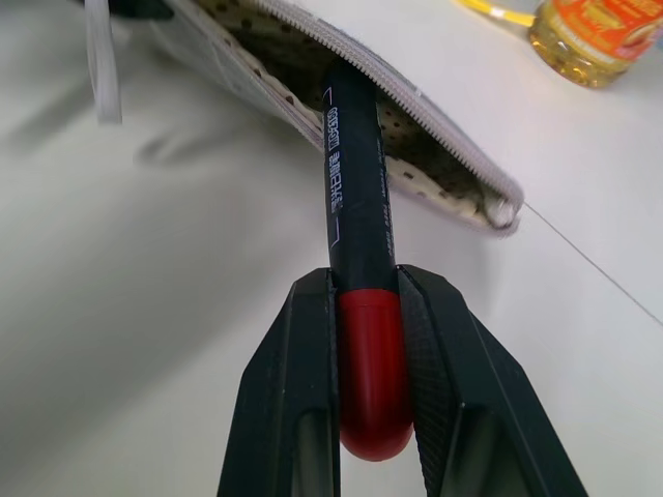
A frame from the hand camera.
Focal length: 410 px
Find the red marker. Give the pixel, then the depth in m.
<357, 238>, 0.099m

Say the depth of the surface at <59, 132>. Give it in m.
0.187

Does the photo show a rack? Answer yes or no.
No

